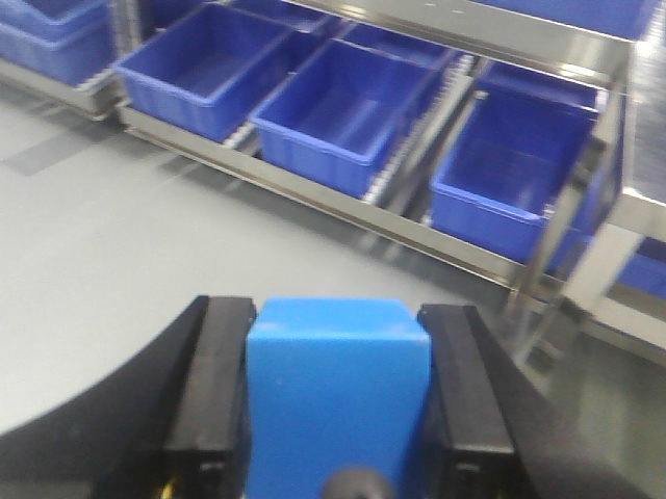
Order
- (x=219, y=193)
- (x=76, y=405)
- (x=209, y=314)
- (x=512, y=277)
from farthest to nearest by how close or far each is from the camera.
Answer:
(x=219, y=193)
(x=512, y=277)
(x=209, y=314)
(x=76, y=405)

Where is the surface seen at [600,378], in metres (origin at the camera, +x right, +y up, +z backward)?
(0.716, -0.388, -1.321)

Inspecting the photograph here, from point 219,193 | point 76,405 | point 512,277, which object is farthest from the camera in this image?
point 219,193

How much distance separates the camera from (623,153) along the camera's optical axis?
2.122ft

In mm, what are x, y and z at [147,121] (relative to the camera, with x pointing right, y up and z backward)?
(-542, 333, -1635)

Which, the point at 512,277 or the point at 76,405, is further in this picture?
the point at 512,277

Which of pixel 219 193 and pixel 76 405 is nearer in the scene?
pixel 76 405

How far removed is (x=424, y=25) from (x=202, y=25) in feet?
3.24

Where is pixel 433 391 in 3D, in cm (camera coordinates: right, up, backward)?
(2.1, -3.0, -9.4)

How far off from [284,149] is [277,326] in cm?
130.4

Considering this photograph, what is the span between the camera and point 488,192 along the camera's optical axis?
1.51 meters

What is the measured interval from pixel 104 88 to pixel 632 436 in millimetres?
1798

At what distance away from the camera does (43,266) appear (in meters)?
1.38

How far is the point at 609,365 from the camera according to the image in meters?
1.35

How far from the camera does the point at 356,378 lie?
99 mm

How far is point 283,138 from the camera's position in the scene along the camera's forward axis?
1340 millimetres

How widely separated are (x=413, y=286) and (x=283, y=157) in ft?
1.65

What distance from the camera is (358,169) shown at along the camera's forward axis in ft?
4.20

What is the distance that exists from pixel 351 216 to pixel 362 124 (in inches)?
14.36

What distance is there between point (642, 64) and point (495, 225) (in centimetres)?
48.9

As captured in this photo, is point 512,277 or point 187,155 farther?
point 187,155

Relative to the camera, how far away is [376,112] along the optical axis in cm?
168.0

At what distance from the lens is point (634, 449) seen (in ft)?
3.99
